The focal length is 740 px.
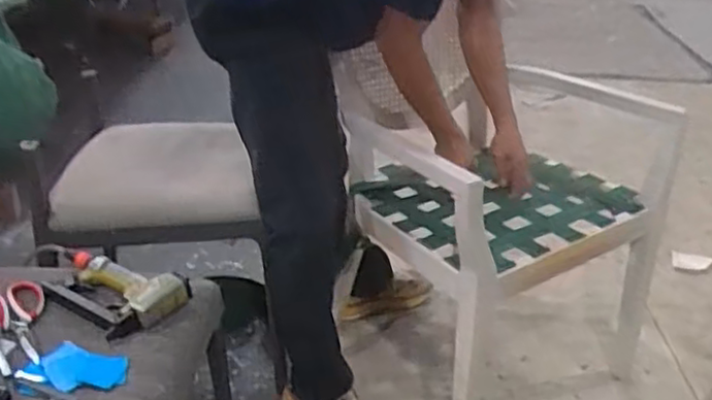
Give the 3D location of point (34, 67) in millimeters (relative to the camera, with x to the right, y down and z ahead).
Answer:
(-998, -412, 2300)

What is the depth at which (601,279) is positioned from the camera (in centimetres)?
207.3

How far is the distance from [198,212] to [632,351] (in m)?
1.034

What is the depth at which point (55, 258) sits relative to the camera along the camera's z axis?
1.300 m

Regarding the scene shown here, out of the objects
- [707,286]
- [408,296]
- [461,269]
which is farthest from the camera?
[707,286]

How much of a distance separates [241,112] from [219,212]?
28.5cm

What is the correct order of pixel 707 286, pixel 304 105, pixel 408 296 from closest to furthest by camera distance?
pixel 304 105 < pixel 408 296 < pixel 707 286

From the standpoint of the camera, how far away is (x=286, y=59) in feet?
4.826

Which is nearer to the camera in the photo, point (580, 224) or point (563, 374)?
point (580, 224)

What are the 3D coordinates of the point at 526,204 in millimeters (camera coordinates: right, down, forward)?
(347, 9, 1505)

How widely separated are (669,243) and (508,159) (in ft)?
2.653

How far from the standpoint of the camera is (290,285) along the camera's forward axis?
5.238 feet

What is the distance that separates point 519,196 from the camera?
153.8cm

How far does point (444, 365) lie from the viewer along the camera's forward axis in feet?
5.524

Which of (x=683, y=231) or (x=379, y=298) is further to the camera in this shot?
(x=683, y=231)

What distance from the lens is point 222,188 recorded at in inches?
61.77

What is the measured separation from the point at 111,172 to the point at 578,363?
1146mm

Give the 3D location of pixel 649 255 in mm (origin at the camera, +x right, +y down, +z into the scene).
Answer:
(655, 123, 1652)

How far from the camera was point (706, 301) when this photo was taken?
2.117 meters

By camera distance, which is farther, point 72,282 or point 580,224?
point 580,224

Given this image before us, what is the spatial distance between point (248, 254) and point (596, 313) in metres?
0.954

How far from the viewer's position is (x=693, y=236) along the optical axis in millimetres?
2201

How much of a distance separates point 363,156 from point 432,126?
0.177 m
